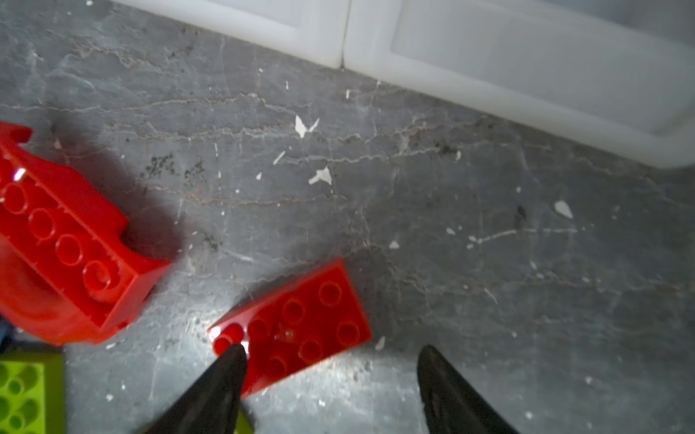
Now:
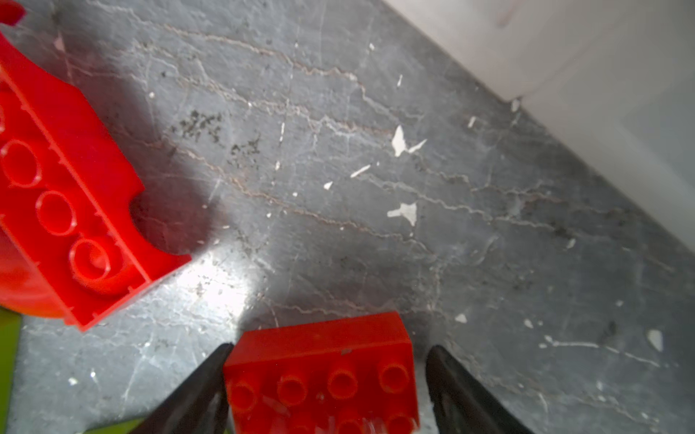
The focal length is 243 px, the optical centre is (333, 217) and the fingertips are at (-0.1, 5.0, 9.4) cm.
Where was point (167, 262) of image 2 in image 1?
[152, 264]
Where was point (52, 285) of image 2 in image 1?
[75, 302]
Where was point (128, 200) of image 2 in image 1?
[117, 230]
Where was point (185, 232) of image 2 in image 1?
[167, 247]
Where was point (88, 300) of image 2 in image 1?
[102, 309]
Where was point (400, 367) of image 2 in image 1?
[333, 283]
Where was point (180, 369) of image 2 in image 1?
[187, 361]
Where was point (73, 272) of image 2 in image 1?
[88, 291]
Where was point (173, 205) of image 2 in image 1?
[154, 229]
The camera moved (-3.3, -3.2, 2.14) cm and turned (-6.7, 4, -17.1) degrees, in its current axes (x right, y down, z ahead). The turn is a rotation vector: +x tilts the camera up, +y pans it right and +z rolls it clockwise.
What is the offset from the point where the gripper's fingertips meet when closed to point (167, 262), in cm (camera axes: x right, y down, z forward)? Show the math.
In image 1: (152, 264)
Lens distortion: small
Without the rotation = (152, 264) rotated by (6.7, -4, 17.1) degrees = (123, 177)
Parallax in y = 177 - 262 = -85 px
Pixels from centre = 177 - 217 = -40 px
Depth = (focal length · move down - pixels from centre · move ahead) / parallax = (243 · (-3.2) - (-40) · 2.14) / (-85) = (-777.6 - (-85.6)) / (-85) = -692 / (-85) = 8.1 cm
Right of the camera = (x - centre x) · depth / focal length = (167 - 333) · 8.1 / 243 = -5.5 cm
Down from the camera = (y - centre y) · depth / focal length = (262 - 217) · 8.1 / 243 = 1.5 cm
Offset = (right, down, depth) - fingertips = (-5.5, 1.5, 8.1) - (-0.1, 5.0, 9.4) = (-5.4, -3.5, -1.3) cm
Would closing now pinch that exact spot? no
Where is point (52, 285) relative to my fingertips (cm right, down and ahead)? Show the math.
In image 1: (75, 302)
Lens distortion: small
Without the rotation = (75, 302) rotated by (6.7, -4, 17.1) degrees = (30, 191)
Parallax in y = 191 - 285 = -94 px
Pixels from centre = 191 - 217 = -26 px
Depth = (focal length · move down - pixels from centre · move ahead) / parallax = (243 · (-3.2) - (-26) · 2.14) / (-94) = (-777.6 - (-55.64)) / (-94) = -721.96 / (-94) = 7.7 cm
Right of the camera ≈ -8.9 cm
Down from the camera ≈ 2.0 cm
Offset = (right, down, depth) - fingertips = (-8.9, 2.0, 7.7) - (-0.1, 5.0, 9.4) = (-8.8, -3.0, -1.7) cm
Would closing now pinch that exact spot? no
